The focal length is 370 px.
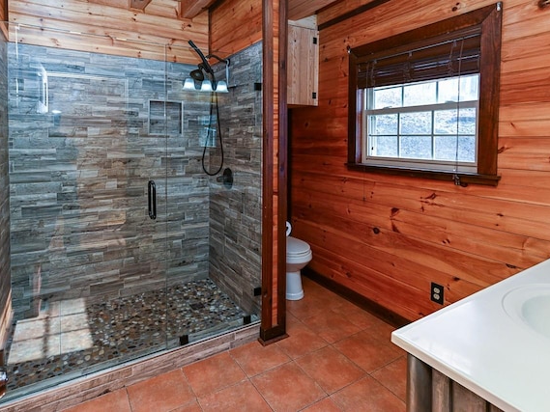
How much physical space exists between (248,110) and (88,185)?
1443 millimetres

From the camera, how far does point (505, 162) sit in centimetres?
204

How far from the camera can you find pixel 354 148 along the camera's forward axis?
3037 mm

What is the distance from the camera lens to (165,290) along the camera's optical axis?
3260mm

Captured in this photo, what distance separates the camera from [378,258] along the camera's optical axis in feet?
9.46

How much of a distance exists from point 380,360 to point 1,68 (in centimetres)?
297

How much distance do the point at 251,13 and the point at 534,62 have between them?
1819 mm

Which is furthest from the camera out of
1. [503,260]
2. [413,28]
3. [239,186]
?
[239,186]

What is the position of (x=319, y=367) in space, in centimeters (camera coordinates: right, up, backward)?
(27, -98, -227)

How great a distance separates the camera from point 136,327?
8.76 ft

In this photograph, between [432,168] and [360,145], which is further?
[360,145]

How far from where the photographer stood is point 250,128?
8.88 feet

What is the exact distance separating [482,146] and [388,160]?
0.80m

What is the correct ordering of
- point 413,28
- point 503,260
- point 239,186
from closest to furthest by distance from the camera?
point 503,260 < point 413,28 < point 239,186

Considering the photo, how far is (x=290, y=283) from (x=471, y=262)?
4.76 feet

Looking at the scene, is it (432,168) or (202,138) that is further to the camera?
(202,138)

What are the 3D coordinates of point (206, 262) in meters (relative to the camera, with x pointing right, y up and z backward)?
(-0.64, -0.53, -3.44)

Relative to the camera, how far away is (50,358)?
7.35 feet

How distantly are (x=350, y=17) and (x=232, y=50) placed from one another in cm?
97

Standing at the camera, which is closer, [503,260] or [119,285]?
[503,260]

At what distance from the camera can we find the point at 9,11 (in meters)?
2.57

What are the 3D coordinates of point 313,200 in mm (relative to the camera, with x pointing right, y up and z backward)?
(365, 55, -3543)

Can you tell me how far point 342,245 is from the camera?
322 centimetres
